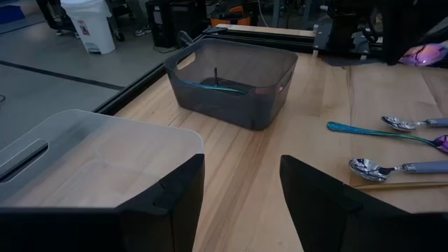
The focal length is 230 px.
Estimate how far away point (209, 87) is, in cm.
34.7
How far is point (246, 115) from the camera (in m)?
0.34
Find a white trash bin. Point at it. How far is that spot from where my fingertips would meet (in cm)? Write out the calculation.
Where the fingertips would meet: pixel (246, 167), depth ≈ 11.0 cm
White trash bin: pixel (89, 26), depth ≈ 261.1 cm
Ahead = object depth − fingertip depth = 261.1 − 11.0 = 250.1 cm
Right of the fingertips ≈ -158.7 cm
Down from the fingertips ≈ -120.6 cm
Total distance = √(ahead² + right² + down²) = √(250.1² + (-158.7)² + (-120.6)²) = 319.8 cm
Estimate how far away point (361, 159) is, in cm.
27.8
